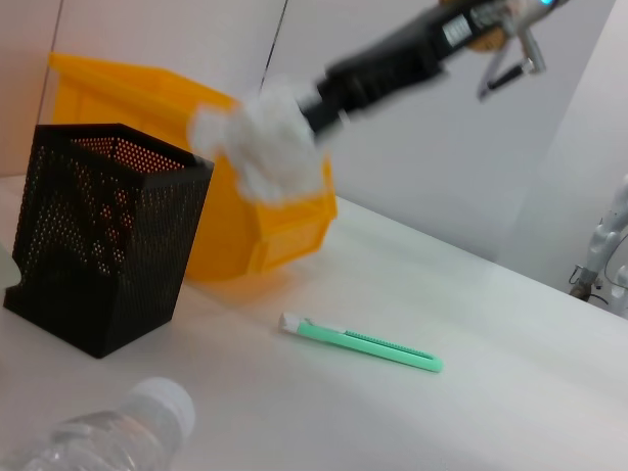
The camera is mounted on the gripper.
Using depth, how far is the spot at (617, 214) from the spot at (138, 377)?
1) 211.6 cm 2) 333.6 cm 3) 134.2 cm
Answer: 1)
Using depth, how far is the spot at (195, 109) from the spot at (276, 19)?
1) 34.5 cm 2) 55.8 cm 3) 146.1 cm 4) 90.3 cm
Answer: 1)
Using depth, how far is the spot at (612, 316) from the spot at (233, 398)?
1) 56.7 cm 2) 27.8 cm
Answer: 1)
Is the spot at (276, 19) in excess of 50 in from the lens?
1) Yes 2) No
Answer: 2)
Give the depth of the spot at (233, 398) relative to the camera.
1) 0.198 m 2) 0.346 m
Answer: 2)
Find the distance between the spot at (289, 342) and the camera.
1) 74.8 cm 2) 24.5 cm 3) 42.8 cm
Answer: 3)
